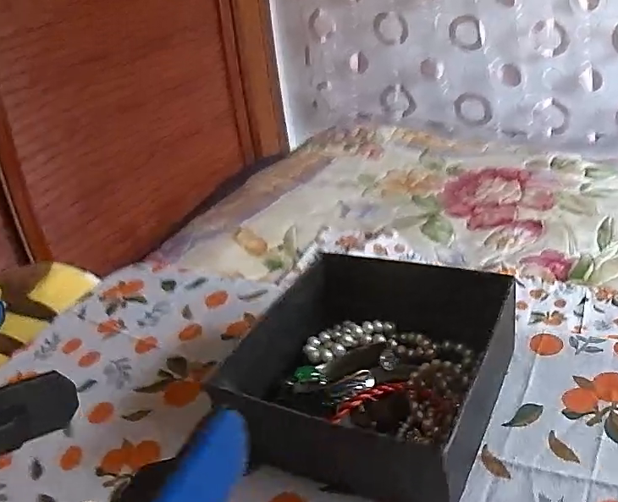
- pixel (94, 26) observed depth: 948 millimetres
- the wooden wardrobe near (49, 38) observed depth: 863 millimetres
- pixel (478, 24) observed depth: 1825 millimetres
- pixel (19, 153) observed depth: 855 millimetres
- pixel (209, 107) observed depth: 1299 millimetres
